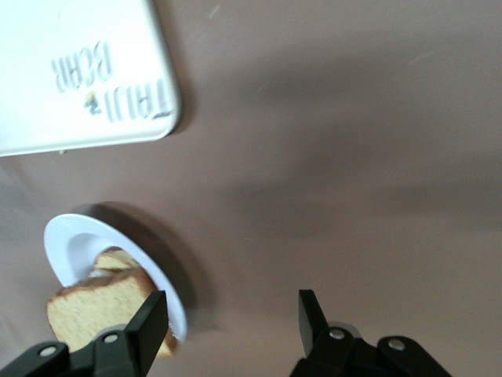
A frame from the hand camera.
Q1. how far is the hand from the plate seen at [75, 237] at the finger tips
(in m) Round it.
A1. Roughly 0.29 m

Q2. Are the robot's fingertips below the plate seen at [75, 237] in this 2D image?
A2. Yes

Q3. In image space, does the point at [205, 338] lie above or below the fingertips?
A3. Below

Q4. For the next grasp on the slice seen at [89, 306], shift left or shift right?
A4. Left

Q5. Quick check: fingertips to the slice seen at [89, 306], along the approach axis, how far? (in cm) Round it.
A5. Roughly 19 cm

